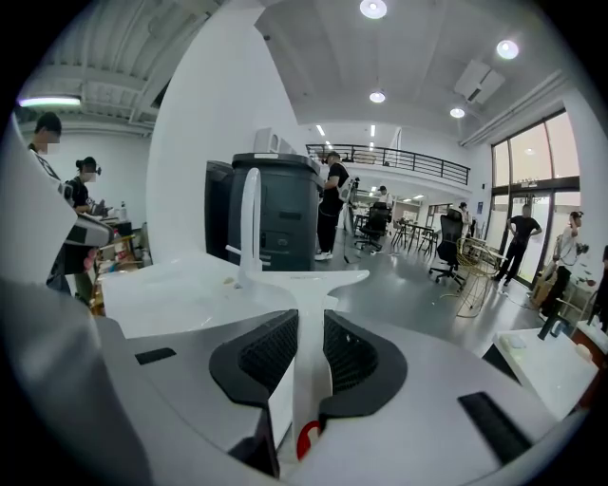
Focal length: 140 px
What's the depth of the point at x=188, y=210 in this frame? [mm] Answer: 543mm
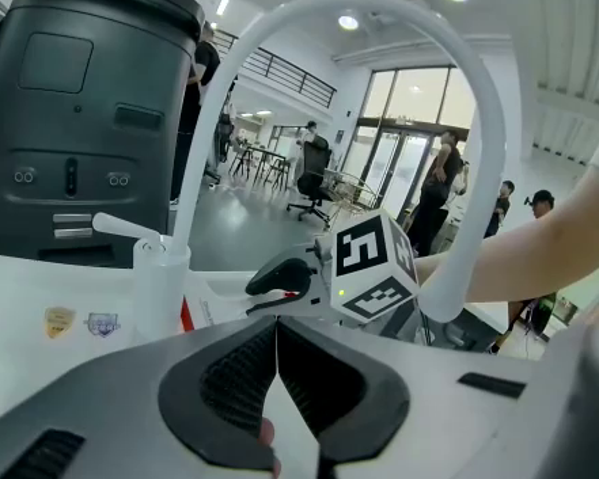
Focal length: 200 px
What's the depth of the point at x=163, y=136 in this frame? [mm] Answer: 422mm
